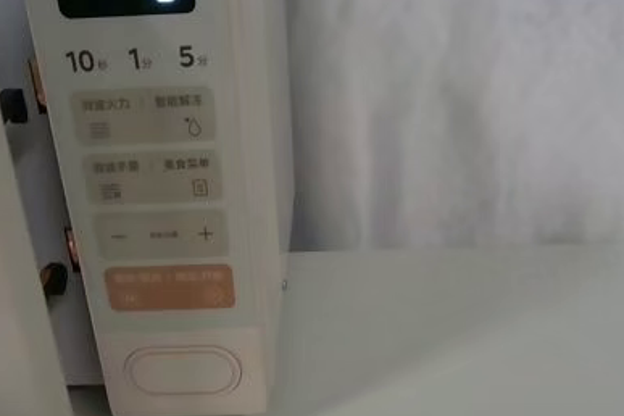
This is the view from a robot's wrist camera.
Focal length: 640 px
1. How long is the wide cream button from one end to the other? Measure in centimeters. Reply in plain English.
The true length of the wide cream button, not its pixel size, is 5.7 cm.
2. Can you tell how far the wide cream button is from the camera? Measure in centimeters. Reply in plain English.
The distance between the camera and the wide cream button comes out to 31.0 cm.
